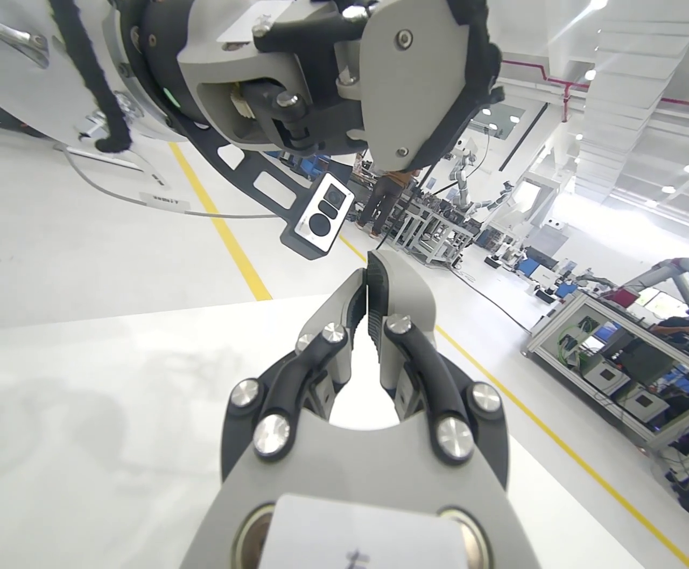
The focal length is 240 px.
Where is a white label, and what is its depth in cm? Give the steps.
Pixel: (312, 532)
Edge pixels: (268, 531), (461, 531)
Size in the image = 461 - 268 = 193 px
Real size: about 3.5 cm
Depth = focal length * real size / size in the image = 240 * 3.5 / 193 = 4.4 cm
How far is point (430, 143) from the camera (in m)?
0.10
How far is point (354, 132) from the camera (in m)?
0.10
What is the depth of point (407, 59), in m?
0.08
